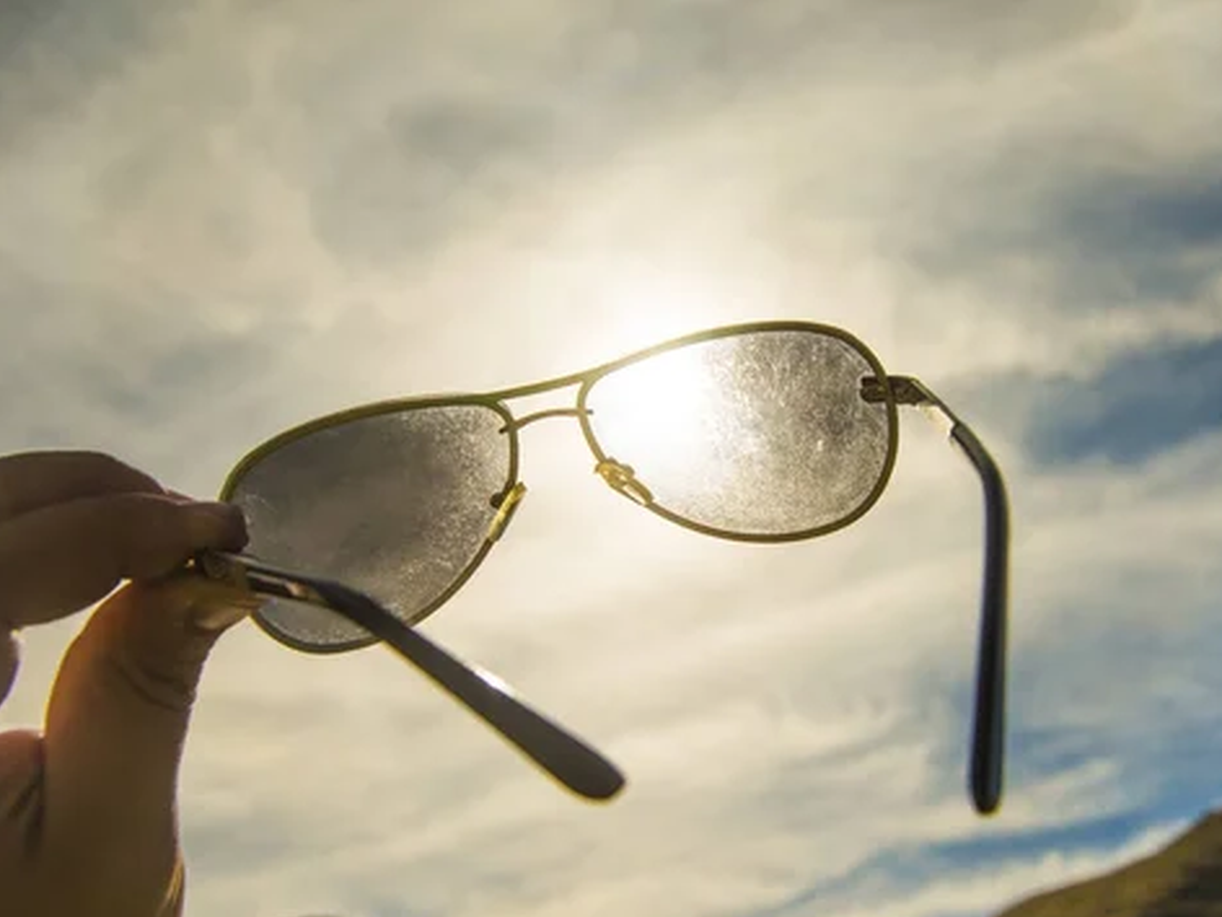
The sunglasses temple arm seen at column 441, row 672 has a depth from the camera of 35.2 cm.
